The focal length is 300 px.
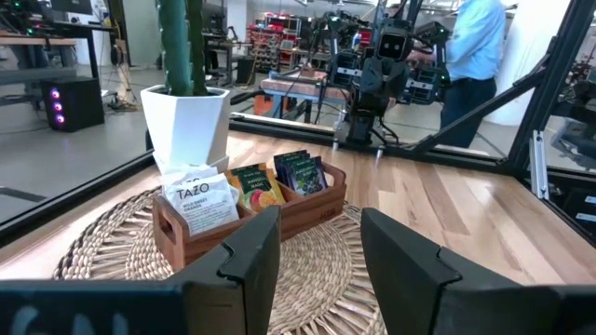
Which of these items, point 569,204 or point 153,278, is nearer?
point 153,278

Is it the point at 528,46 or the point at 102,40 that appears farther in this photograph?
the point at 102,40

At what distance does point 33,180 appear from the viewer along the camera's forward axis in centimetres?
217.0

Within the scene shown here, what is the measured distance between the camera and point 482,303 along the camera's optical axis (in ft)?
0.160

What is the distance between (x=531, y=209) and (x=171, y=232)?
1.827ft

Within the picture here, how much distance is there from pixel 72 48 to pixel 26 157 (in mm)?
1634

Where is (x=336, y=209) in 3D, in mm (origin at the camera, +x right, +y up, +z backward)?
(51, -57, -425)

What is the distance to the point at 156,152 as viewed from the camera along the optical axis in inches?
19.99

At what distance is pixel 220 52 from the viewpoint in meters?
4.423

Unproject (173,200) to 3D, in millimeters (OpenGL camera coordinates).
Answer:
(-125, -31, -298)

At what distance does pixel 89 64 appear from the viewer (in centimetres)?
360.7

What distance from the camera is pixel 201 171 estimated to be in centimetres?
33.9

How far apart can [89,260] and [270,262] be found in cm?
31.3

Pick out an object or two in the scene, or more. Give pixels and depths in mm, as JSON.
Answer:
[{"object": "tea", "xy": [244, 189], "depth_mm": 375}, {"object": "wooden box", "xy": [312, 213], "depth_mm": 391}, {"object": "white pot", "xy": [186, 117], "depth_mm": 469}, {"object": "round wicker mat", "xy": [325, 270], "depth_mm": 315}]

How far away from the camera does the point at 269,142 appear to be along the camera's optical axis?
713 millimetres

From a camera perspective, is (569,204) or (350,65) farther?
(569,204)

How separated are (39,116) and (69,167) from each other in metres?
1.680

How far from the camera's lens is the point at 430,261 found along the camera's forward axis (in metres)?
0.067
